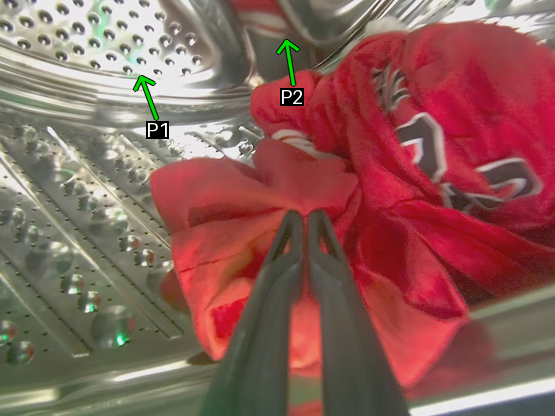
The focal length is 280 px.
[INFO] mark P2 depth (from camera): 29.2 cm
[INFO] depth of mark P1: 28.8 cm
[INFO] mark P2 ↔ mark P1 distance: 14.8 cm
